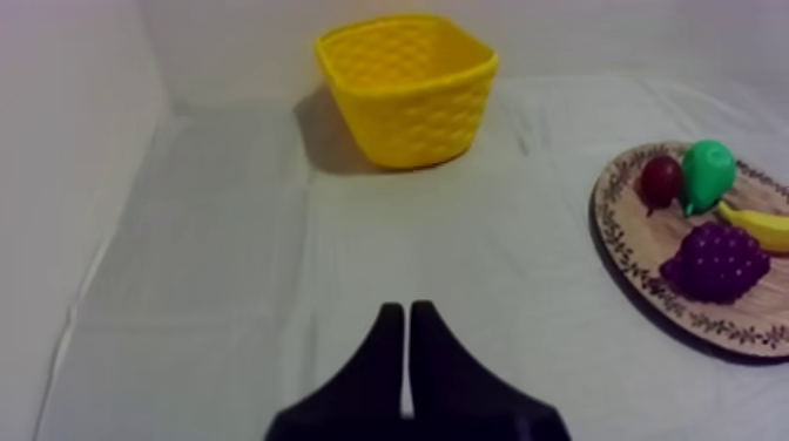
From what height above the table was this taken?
about 31.6 cm
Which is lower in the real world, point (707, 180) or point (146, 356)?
point (146, 356)
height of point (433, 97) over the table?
about 9.7 cm
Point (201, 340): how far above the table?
about 0.0 cm
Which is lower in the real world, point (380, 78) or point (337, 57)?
point (380, 78)
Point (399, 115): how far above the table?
about 8.1 cm
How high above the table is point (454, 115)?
about 6.6 cm
